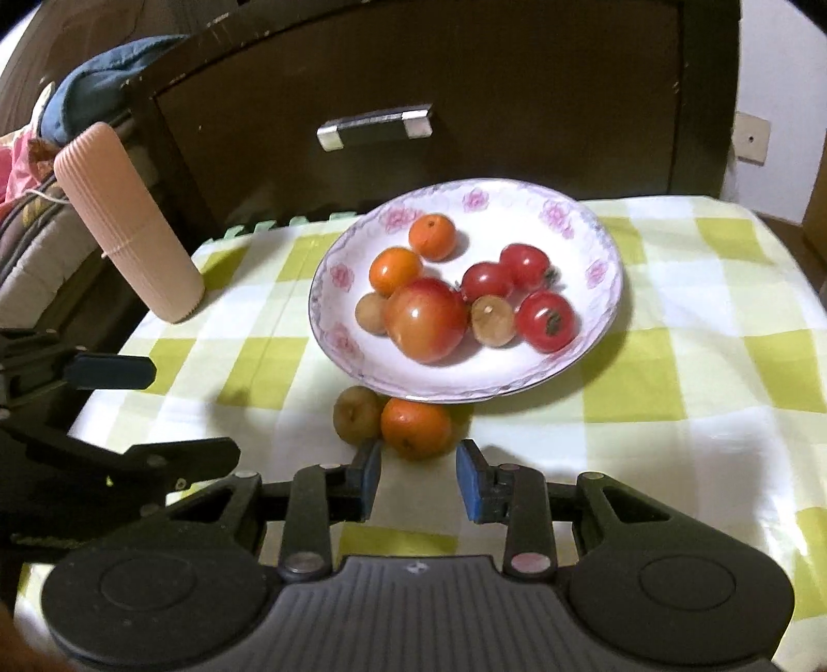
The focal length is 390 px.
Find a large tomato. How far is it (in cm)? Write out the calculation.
Position in the image: (427, 319)
Opposite edges: (402, 287), (452, 351)
Size in pixels = sqrt((452 - 402)**2 + (351 - 287)**2) = 81 px
Real size ~ 4.2 cm
Depth = focal length * real size / size in pixels = 390 * 4.2 / 81 = 20.2 cm
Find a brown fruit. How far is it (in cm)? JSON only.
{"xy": [358, 414], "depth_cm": 18.5}
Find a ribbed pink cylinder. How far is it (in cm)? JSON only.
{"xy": [129, 223], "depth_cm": 22.1}
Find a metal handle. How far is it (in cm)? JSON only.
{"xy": [375, 125], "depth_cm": 24.8}
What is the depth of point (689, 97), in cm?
17.1
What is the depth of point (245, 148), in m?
0.299
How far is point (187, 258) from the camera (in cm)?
28.8
